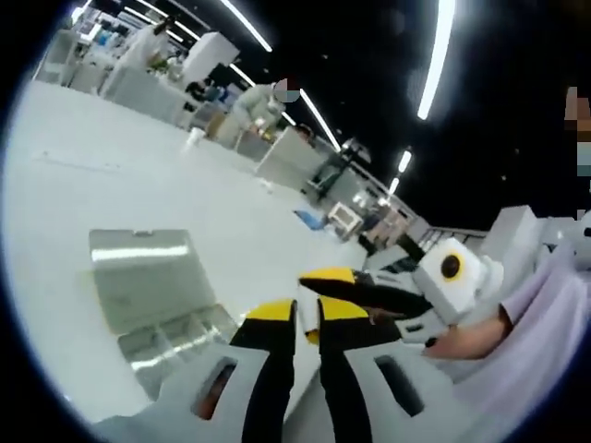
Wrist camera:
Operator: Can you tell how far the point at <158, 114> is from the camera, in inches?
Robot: 28.9 inches
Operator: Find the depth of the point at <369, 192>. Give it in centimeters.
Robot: 557.0 centimeters
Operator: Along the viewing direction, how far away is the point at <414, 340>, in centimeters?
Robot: 11.2 centimeters
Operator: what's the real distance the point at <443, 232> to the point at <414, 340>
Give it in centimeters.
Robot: 652.5 centimeters
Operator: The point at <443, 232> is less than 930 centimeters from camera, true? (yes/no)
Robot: yes
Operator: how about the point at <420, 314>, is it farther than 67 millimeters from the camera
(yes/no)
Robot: yes
